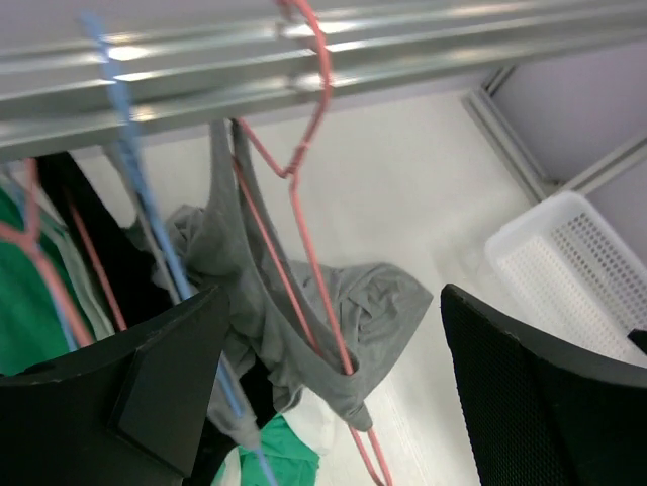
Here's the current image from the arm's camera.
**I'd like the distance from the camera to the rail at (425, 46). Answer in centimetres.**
18.0 centimeters

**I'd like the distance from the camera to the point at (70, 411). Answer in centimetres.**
6.2 centimeters

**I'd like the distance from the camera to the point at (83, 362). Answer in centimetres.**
7.6 centimeters

